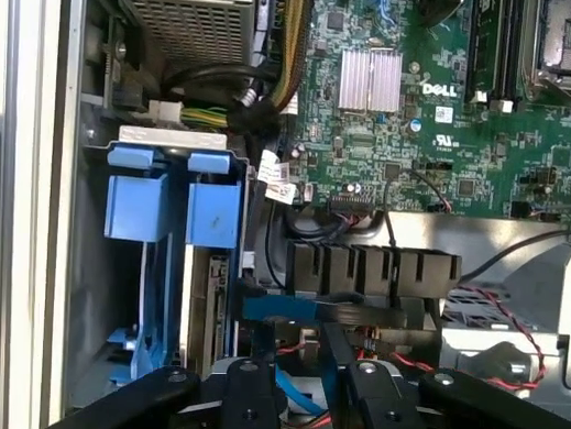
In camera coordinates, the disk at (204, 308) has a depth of 19.2 cm.
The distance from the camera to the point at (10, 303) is 33.2 cm.
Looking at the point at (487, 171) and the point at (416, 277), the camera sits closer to the point at (416, 277).
